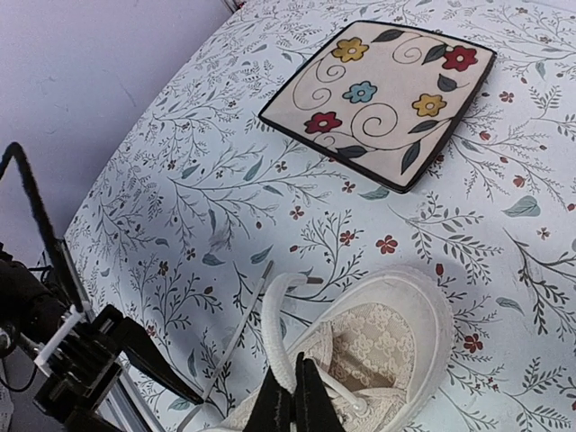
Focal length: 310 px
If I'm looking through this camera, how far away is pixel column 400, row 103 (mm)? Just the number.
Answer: 283
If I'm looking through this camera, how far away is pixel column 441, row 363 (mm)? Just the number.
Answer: 154
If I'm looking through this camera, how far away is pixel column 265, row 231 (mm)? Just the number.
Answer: 299
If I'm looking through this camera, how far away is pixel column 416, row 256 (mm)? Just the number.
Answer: 226
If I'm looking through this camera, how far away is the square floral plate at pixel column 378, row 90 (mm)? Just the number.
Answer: 304
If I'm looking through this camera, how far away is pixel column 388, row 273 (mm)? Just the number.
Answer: 182
